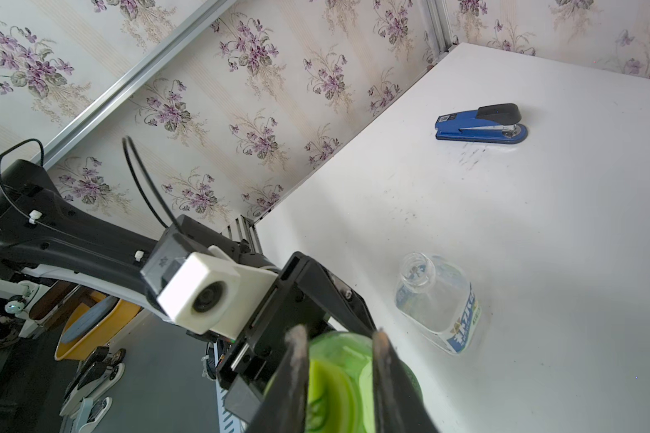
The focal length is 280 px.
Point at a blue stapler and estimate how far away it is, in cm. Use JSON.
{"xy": [488, 124], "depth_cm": 49.0}
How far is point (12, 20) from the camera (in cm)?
44.9
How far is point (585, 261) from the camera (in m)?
0.345
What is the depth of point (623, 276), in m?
0.319
